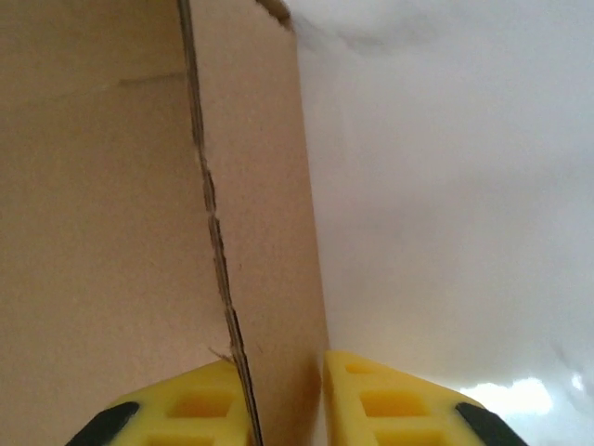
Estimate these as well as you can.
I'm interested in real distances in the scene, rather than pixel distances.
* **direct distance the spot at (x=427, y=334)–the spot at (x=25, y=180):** 13.1 cm.
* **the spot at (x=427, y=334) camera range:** 9.2 cm.
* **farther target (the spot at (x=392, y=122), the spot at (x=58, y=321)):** The spot at (x=58, y=321).
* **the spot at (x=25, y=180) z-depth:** 11.8 cm.
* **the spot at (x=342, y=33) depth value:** 8.3 cm.
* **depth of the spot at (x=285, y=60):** 8.1 cm.
